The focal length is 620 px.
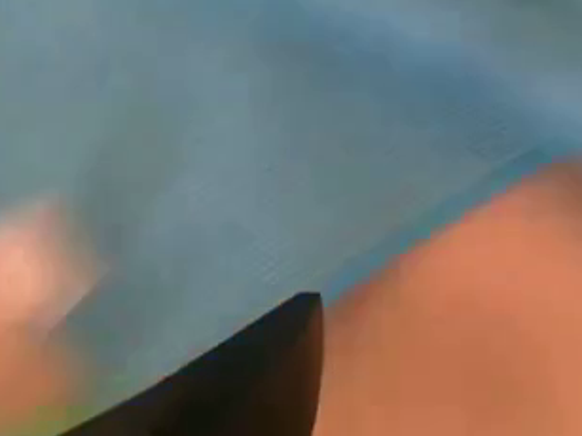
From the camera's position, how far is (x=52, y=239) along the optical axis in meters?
0.153

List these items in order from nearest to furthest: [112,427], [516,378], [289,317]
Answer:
[112,427]
[289,317]
[516,378]

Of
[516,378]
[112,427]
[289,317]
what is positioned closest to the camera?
[112,427]

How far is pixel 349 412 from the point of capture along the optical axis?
148 mm

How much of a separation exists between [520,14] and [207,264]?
102 mm

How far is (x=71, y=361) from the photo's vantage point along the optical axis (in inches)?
5.93

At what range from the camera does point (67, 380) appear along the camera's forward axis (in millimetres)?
150

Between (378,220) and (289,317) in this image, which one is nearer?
(289,317)

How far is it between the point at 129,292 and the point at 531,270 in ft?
0.322

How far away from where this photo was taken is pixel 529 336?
14.8 cm

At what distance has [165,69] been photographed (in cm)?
15.5

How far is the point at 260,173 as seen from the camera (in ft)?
0.501

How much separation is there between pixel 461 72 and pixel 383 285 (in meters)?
0.058

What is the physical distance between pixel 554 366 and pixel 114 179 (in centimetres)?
11.7

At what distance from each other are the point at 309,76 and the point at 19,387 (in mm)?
99

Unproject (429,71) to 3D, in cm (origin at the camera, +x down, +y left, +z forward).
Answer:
(-3.7, -3.5, 15.4)

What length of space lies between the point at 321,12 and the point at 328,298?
0.234ft

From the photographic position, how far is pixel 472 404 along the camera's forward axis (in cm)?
14.7

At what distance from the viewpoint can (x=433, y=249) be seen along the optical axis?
150mm

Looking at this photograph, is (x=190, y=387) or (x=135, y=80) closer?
(x=190, y=387)

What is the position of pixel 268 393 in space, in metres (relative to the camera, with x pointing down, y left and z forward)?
(0.024, 0.003, 0.086)

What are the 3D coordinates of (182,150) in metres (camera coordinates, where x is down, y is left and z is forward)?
(-0.016, 0.025, 0.154)

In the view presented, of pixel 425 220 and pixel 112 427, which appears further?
pixel 425 220
